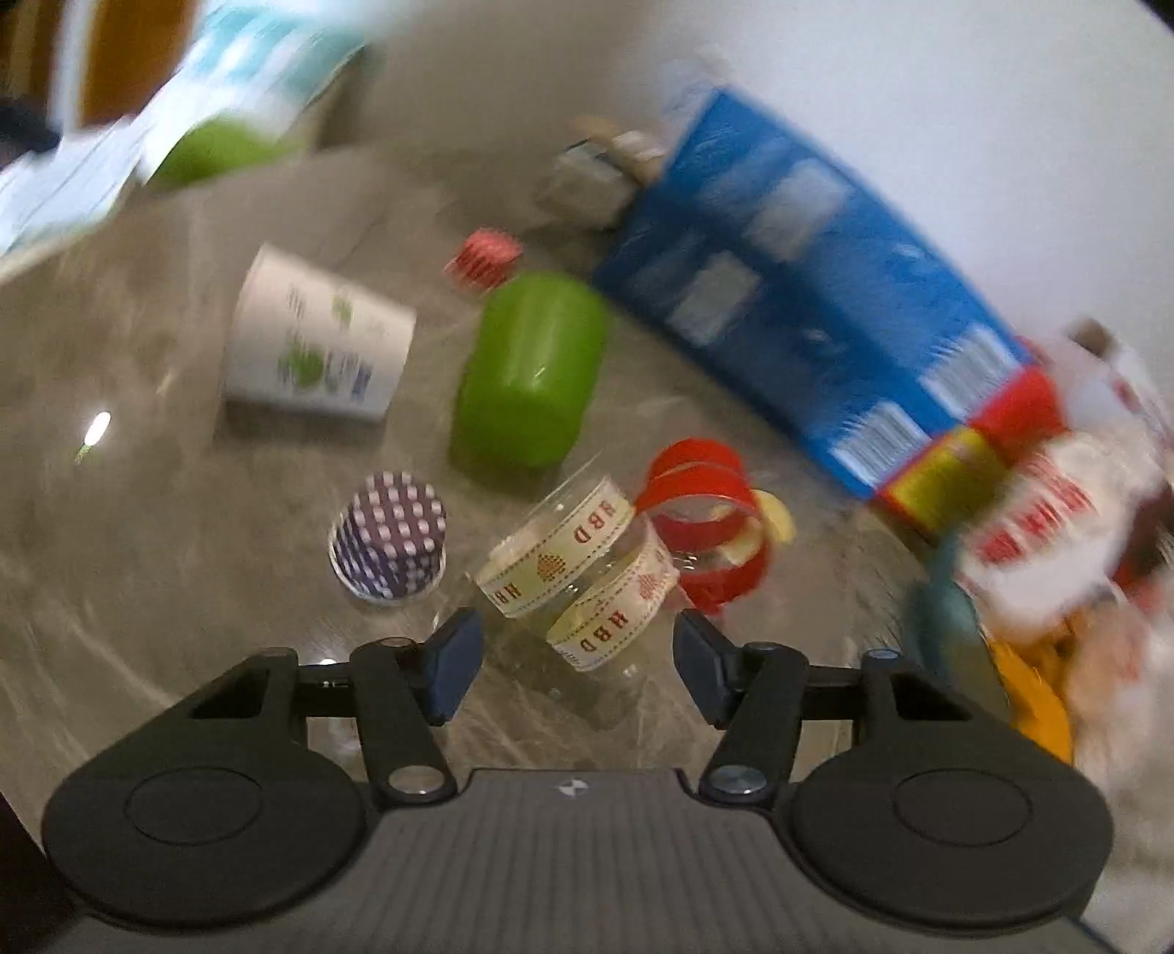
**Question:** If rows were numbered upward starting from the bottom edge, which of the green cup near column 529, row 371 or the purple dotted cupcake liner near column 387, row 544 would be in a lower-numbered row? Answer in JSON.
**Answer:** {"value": "the purple dotted cupcake liner"}

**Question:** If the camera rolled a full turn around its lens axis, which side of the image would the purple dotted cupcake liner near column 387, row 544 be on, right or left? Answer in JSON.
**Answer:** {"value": "left"}

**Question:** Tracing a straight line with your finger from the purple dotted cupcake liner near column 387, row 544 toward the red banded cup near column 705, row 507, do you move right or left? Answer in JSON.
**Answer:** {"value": "right"}

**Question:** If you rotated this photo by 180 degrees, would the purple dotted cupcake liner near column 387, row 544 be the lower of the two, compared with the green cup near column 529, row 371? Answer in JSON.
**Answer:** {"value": "no"}

